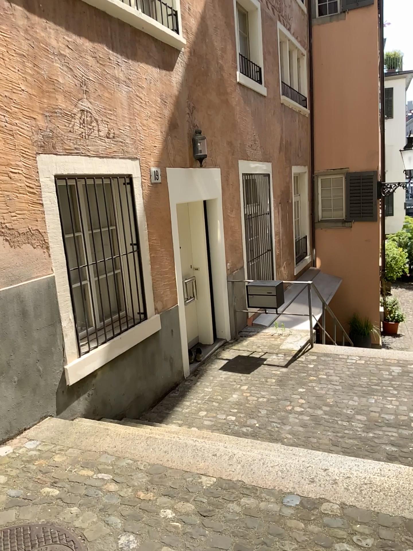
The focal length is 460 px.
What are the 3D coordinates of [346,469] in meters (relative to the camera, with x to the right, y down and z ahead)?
(0.75, 1.06, 2.48)

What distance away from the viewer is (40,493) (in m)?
2.43

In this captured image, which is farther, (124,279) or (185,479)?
(124,279)

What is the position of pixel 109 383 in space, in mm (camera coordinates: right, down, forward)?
(-863, 965, 4043)

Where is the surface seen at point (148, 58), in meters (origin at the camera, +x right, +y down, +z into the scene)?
(-0.59, -2.16, 4.58)

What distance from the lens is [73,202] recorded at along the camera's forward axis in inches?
152

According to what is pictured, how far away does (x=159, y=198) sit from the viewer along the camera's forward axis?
4.78 metres

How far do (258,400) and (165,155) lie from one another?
9.00 ft

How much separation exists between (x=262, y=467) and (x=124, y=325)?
2.37 metres

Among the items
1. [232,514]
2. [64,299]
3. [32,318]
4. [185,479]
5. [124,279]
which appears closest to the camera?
[232,514]

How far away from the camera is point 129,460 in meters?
2.69

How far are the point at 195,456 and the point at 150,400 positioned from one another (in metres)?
2.16

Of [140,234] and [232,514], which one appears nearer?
[232,514]

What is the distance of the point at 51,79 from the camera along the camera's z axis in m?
3.35

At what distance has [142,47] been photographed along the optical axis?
176 inches

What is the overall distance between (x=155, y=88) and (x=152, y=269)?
1.87 meters

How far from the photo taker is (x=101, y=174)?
13.5ft

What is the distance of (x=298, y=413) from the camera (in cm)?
432

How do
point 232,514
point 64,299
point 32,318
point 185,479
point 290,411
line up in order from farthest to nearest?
point 290,411 → point 64,299 → point 32,318 → point 185,479 → point 232,514

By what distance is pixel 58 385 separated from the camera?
345 centimetres

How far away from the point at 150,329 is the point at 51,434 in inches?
66.4

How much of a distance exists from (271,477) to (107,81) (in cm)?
338
